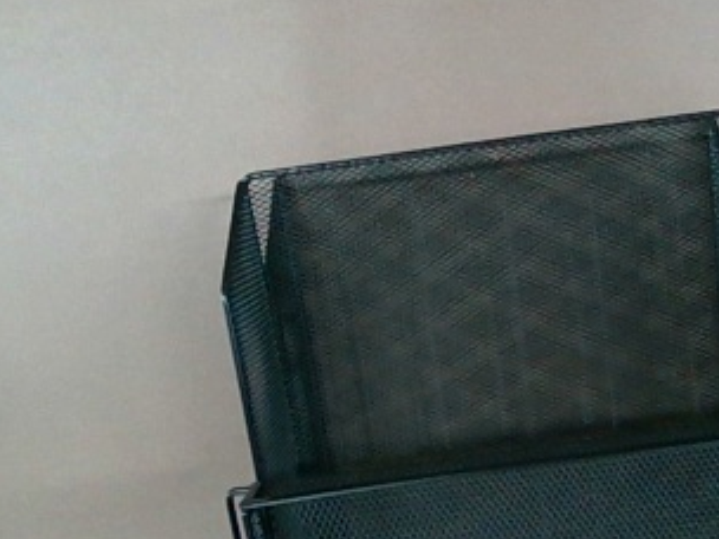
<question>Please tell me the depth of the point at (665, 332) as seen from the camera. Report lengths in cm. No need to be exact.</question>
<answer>I'd say 50 cm.</answer>
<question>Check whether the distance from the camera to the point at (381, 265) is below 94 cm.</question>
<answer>yep</answer>
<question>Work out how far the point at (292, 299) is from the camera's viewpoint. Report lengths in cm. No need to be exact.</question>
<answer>I'd estimate 52 cm.</answer>
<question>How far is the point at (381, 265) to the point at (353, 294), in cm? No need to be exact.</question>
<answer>That's roughly 2 cm.</answer>
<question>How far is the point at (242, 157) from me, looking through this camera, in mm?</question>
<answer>About 525 mm.</answer>
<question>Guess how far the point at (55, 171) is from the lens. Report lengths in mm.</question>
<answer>540 mm.</answer>
